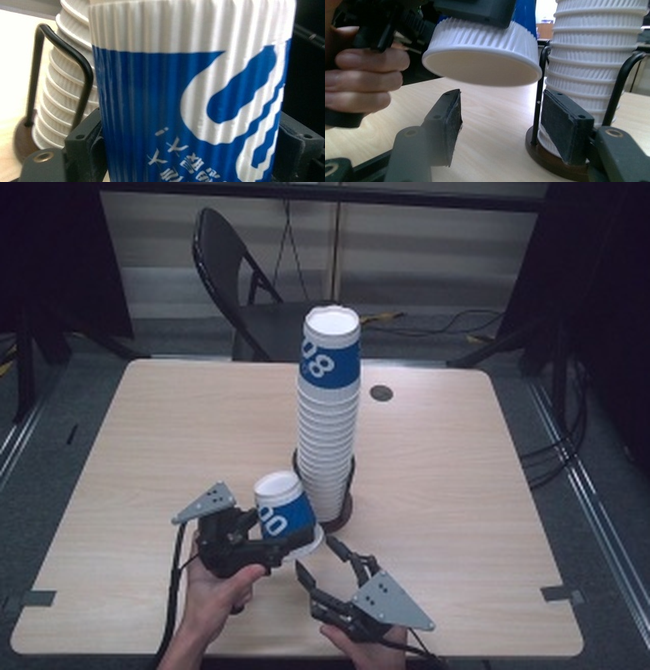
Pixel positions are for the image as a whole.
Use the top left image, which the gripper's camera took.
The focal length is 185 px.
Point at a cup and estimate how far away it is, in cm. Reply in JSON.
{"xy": [190, 105], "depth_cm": 4.8}
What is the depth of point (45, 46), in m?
0.355
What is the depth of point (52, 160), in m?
0.061
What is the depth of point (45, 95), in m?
0.156
